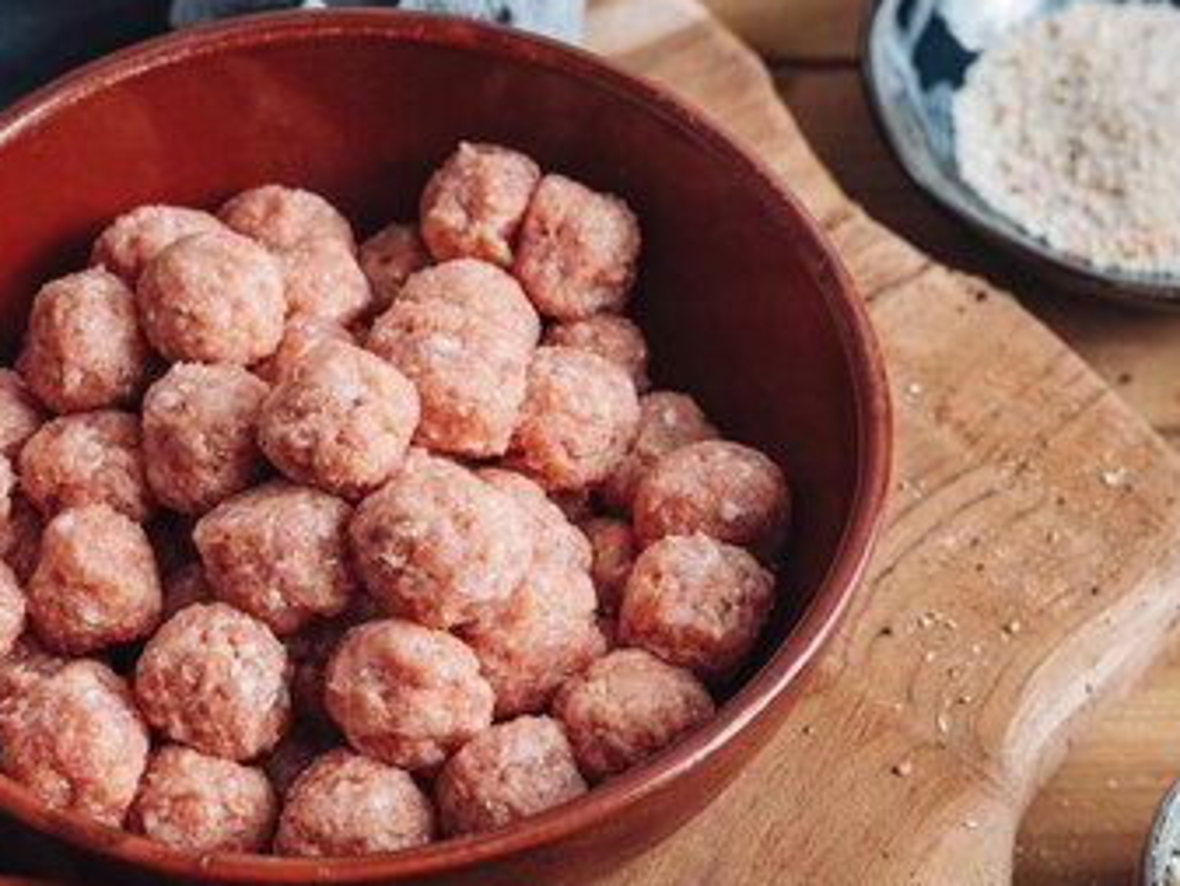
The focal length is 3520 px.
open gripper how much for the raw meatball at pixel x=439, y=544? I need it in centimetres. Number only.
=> 3.2
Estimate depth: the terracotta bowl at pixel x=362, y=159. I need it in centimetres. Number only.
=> 71.8
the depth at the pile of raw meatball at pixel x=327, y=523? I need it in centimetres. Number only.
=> 63.5
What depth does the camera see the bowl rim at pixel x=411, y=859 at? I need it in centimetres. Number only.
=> 59.3
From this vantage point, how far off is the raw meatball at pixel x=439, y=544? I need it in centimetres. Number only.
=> 61.9
